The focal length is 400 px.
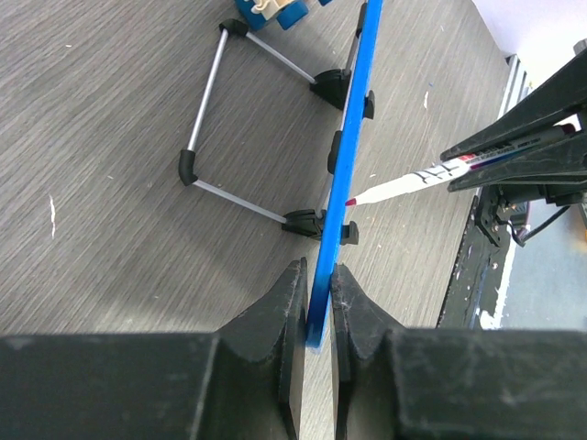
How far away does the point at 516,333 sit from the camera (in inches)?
1.33

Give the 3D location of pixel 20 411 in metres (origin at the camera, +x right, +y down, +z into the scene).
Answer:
(-0.022, 0.015, 0.033)

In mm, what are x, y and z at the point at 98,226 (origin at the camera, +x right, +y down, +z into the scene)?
(-124, 4, 262)

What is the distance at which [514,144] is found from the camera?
0.200 m

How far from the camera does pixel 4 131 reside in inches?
9.44

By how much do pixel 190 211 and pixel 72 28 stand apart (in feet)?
0.462

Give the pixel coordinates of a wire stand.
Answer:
(209, 93)

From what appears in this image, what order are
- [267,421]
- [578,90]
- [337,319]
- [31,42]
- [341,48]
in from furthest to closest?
[341,48], [31,42], [578,90], [337,319], [267,421]

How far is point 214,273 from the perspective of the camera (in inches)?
11.93

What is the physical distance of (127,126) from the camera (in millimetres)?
282

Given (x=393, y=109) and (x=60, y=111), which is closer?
(x=60, y=111)

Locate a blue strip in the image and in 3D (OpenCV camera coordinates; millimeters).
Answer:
[351, 109], at (22, -42, 150)

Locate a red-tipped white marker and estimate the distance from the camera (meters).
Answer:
(410, 182), 0.210 meters

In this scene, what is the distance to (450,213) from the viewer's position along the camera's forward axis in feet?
1.682

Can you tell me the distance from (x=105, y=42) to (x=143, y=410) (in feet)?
1.009

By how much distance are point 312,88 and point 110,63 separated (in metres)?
0.182

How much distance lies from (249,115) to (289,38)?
0.334ft

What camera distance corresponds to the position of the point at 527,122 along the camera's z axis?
0.594 ft

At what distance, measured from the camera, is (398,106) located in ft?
1.565

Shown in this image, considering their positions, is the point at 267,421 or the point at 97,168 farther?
the point at 97,168
